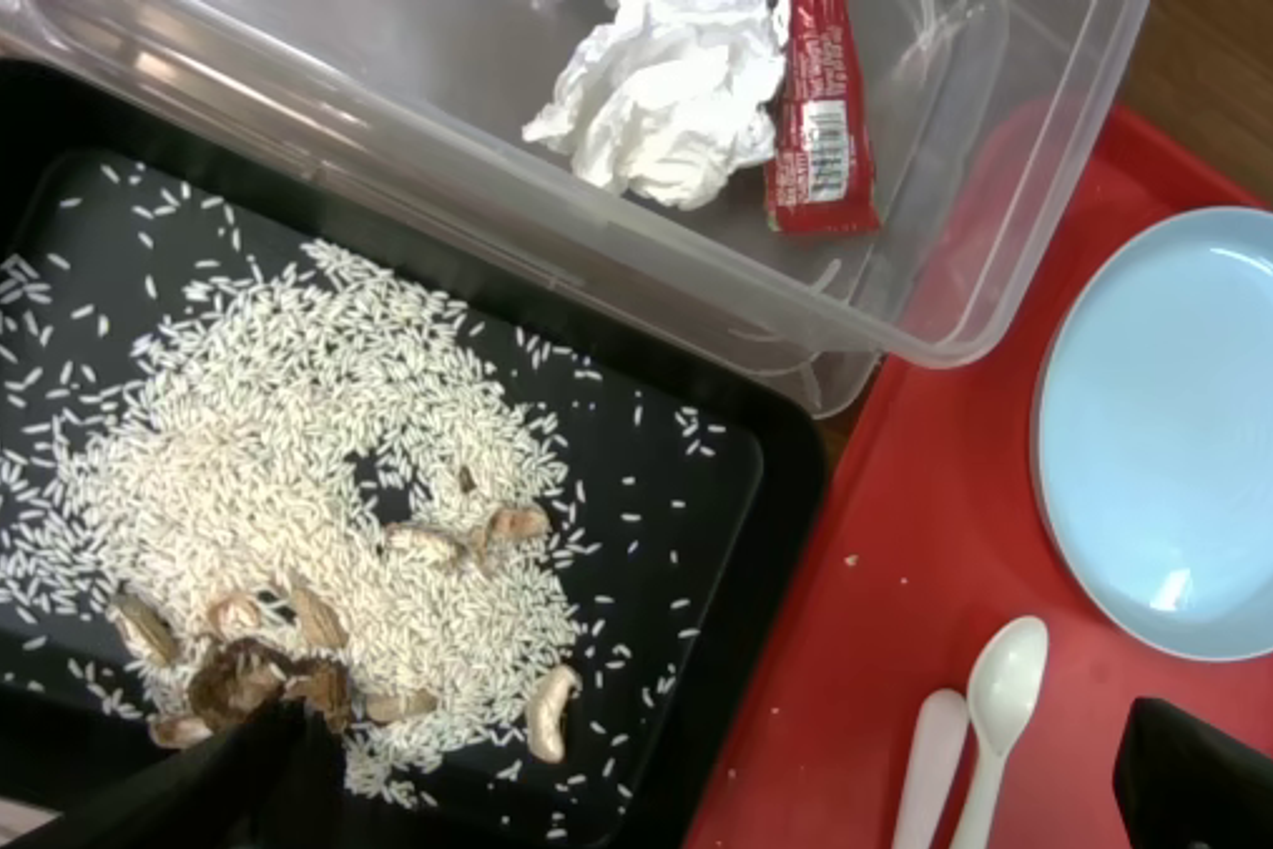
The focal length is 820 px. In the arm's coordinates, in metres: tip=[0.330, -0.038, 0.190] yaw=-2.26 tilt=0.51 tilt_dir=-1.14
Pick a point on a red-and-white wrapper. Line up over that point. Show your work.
Red-and-white wrapper: pixel (819, 172)
Going straight down, the gripper lands at: (591, 549)
Offset right in the image: about 0.073 m
Offset up in the image: about 0.131 m
Image right, in the arm's axes = (cos(yaw), sin(yaw)) = (cos(-2.26), sin(-2.26)) = (-0.636, -0.772)
Image up, in the arm's axes = (-sin(yaw), cos(yaw)) = (0.772, -0.636)
Move = offset right * image right + offset up * image up = 0.073 * (-0.636, -0.772) + 0.131 * (0.772, -0.636) = (0.055, -0.140) m
Goal = tip + move = (0.330, -0.038) + (0.055, -0.140) = (0.385, -0.178) m
Distance to move = sqrt(0.055^2 + (-0.140)^2) = 0.150 m
Lined up already (within 0.02 m)? 0.150 >= 0.02, so no
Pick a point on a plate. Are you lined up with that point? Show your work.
Plate: pixel (1221, 413)
Going straight down, the gripper lands at: (591, 549)
Offset right in the image: about 0.270 m
Offset up in the image: about 0.055 m
Image right, in the arm's axes = (cos(yaw), sin(yaw)) = (cos(-2.26), sin(-2.26)) = (-0.636, -0.772)
Image up, in the arm's axes = (-sin(yaw), cos(yaw)) = (0.772, -0.636)
Move = offset right * image right + offset up * image up = 0.270 * (-0.636, -0.772) + 0.055 * (0.772, -0.636) = (-0.129, -0.243) m
Goal = tip + move = (0.330, -0.038) + (-0.129, -0.243) = (0.201, -0.281) m
Distance to move = sqrt((-0.129)^2 + (-0.243)^2) = 0.275 m
Lined up (within 0.02 m)? 0.275 >= 0.02, so no
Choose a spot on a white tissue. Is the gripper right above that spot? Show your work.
White tissue: pixel (659, 121)
Going straight down, the gripper lands at: (591, 549)
Offset right in the image: about 0.016 m
Offset up in the image: about 0.140 m
Image right, in the arm's axes = (cos(yaw), sin(yaw)) = (cos(-2.26), sin(-2.26)) = (-0.636, -0.772)
Image up, in the arm's axes = (-sin(yaw), cos(yaw)) = (0.772, -0.636)
Move = offset right * image right + offset up * image up = 0.016 * (-0.636, -0.772) + 0.140 * (0.772, -0.636) = (0.098, -0.101) m
Goal = tip + move = (0.330, -0.038) + (0.098, -0.101) = (0.428, -0.139) m
Distance to move = sqrt(0.098^2 + (-0.101)^2) = 0.141 m
Lined up (within 0.02 m)? 0.141 >= 0.02, so no
